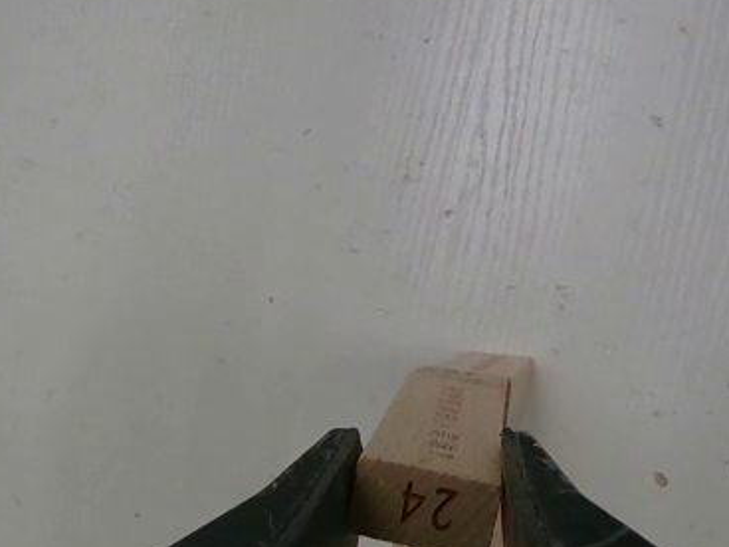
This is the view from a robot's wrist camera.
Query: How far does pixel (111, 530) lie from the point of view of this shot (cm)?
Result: ~33.0 cm
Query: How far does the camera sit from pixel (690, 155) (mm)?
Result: ~269 mm
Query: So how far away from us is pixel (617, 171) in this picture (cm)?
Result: ~27.6 cm
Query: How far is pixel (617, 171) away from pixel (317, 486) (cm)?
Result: ~20.7 cm
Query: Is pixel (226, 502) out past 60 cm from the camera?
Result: nope
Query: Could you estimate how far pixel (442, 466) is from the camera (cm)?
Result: ~12.2 cm
